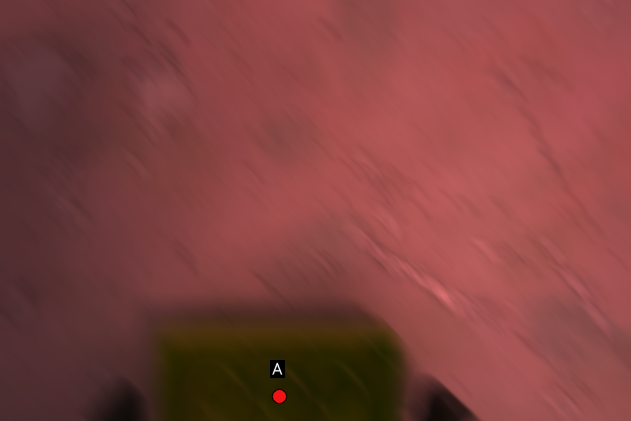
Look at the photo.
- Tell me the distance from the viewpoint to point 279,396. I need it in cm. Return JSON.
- {"result_cm": 9}
